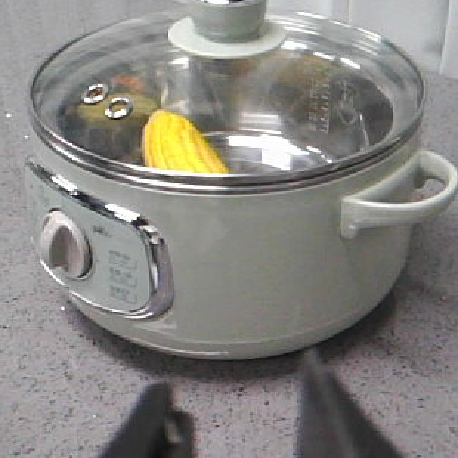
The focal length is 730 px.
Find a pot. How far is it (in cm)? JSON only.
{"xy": [251, 260], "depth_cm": 37.3}
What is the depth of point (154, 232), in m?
0.366
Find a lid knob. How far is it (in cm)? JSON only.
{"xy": [225, 5], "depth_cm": 39.8}
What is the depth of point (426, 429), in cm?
40.3
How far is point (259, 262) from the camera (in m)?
0.374
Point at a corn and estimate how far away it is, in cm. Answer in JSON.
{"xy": [172, 142], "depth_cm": 47.6}
